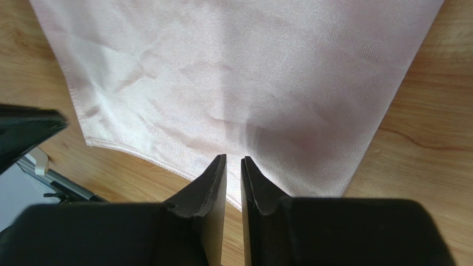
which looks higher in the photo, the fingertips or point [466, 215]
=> The fingertips.
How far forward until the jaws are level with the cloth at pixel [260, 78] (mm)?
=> 19 mm forward.
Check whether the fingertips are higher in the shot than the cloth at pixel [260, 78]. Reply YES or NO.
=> NO.
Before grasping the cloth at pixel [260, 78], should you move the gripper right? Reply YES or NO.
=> YES
